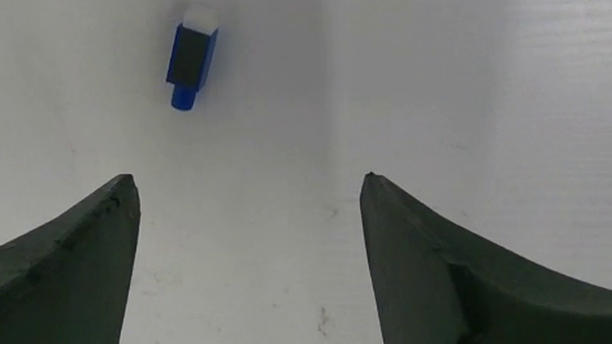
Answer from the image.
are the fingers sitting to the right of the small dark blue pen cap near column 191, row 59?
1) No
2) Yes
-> 2) Yes
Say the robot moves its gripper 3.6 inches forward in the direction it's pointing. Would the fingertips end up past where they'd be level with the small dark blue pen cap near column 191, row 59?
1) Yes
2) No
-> 1) Yes
